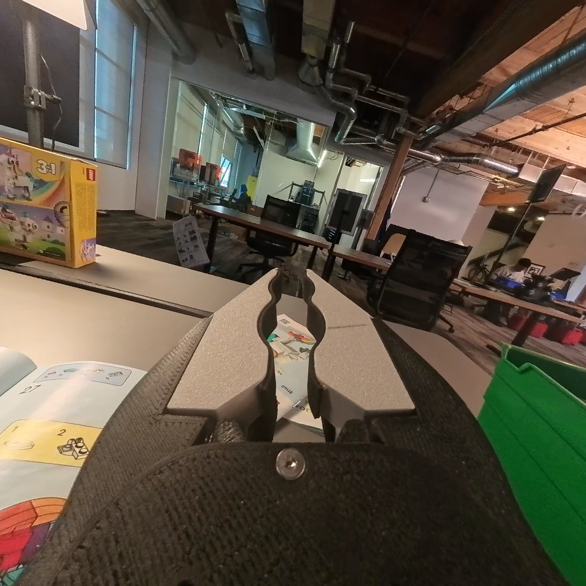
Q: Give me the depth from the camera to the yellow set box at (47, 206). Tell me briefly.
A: About 31.5 centimeters.
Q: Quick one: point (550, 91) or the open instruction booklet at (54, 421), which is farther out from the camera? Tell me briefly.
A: Point (550, 91).
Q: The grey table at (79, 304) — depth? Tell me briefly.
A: It's roughly 27.1 centimeters from the lens.
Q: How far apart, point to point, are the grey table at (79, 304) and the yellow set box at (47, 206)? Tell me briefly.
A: approx 15.3 centimeters
